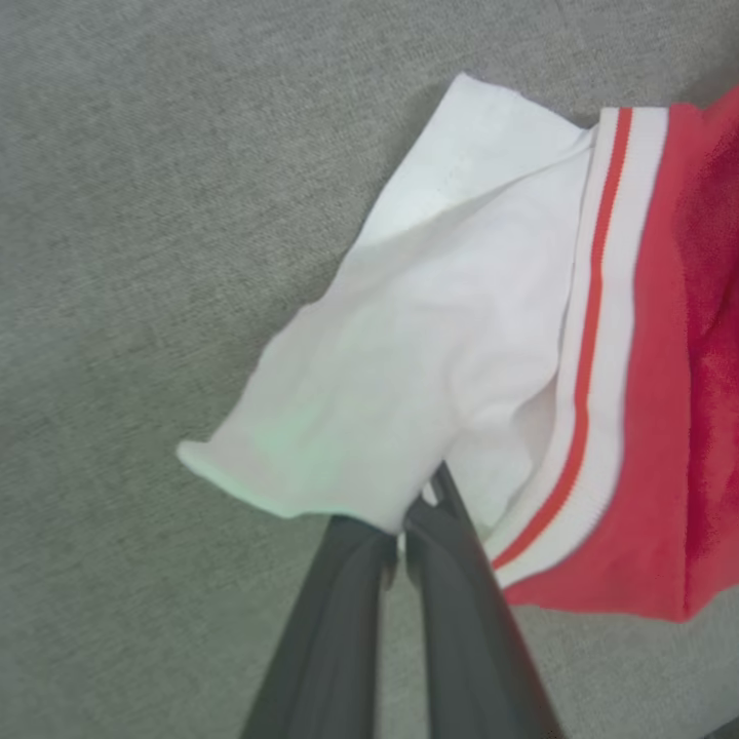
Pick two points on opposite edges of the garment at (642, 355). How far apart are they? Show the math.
Actual span ≈ 15.7 cm
Edges: (603, 112), (685, 617)
Span in the image = √((685 - 603)² + (617 - 112)²) = 512 px
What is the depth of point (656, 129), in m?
0.147
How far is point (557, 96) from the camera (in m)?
0.153
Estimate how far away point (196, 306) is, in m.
0.139
